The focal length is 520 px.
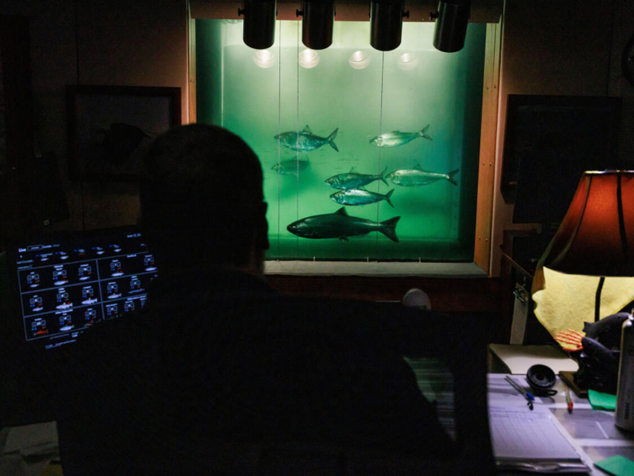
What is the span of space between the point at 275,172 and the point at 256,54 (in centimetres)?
83

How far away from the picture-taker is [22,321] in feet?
4.11

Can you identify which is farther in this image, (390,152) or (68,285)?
(390,152)

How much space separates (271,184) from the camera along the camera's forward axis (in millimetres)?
3759

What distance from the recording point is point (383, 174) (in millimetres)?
3702

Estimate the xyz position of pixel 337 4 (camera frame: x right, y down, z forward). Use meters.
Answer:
(0.14, -1.51, 3.35)

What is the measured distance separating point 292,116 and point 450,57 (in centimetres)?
119

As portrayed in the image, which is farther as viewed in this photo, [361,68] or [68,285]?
[361,68]

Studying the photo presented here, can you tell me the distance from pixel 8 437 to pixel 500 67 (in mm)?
3302

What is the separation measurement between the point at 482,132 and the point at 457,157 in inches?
9.5

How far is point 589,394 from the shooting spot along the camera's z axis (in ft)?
4.64

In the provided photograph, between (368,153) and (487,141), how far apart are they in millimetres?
825

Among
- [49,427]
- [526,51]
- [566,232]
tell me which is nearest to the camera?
[49,427]

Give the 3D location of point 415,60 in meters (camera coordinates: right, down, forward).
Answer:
(0.70, -1.25, 3.65)

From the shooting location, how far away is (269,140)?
3.69 meters

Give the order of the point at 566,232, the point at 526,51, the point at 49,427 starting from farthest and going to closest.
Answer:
the point at 526,51, the point at 566,232, the point at 49,427

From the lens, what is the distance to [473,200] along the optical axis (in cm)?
375

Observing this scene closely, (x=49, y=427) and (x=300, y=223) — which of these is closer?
(x=49, y=427)

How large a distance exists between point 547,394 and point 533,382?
0.14 feet

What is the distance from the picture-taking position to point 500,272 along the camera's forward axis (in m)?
3.47

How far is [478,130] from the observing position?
3.68 metres

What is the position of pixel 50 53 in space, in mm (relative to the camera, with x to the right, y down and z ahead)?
(-1707, -1180, 3357)

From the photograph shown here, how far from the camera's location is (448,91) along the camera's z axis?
12.1 ft
